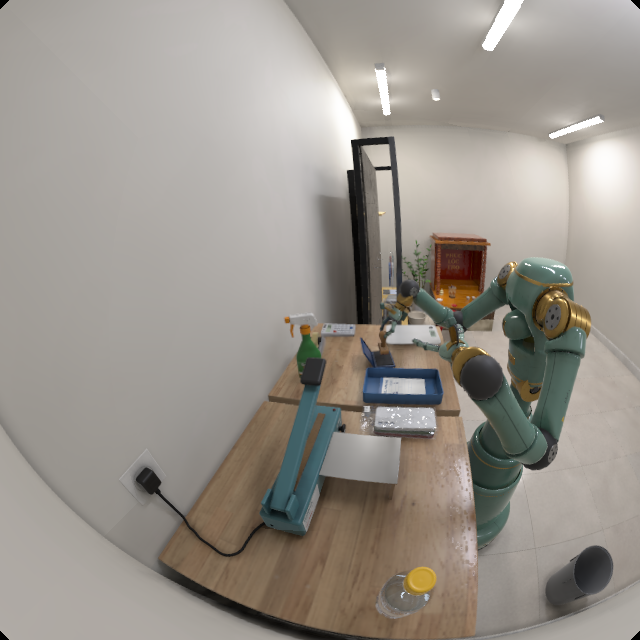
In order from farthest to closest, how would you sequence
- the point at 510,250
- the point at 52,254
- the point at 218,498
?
1. the point at 510,250
2. the point at 218,498
3. the point at 52,254

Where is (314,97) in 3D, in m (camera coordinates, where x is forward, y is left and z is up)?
(1.151, 0.031, 1.253)

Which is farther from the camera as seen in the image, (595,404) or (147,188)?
(595,404)

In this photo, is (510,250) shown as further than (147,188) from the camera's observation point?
Yes

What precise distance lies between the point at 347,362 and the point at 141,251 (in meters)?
0.75

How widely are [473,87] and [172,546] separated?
3266 mm

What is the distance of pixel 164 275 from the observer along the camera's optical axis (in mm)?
418

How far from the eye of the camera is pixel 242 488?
496mm

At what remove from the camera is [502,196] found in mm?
2897

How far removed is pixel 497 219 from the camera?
3055 mm

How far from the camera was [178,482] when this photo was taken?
420 millimetres

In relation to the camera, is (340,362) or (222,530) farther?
(340,362)

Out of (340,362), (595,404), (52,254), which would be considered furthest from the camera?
(595,404)

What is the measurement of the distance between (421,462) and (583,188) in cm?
429.3

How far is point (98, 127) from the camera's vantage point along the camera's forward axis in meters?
0.23

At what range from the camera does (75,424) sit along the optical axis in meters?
0.24

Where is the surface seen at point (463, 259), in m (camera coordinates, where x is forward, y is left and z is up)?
(3.410, -2.055, 0.867)

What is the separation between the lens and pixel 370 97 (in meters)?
2.02

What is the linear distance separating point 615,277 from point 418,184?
2923 mm

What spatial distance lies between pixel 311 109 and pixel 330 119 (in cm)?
47.3

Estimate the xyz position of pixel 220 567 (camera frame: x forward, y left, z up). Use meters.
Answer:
(0.316, 0.181, -0.449)

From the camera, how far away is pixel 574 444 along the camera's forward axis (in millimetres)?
1113

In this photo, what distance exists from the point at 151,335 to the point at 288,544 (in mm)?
449
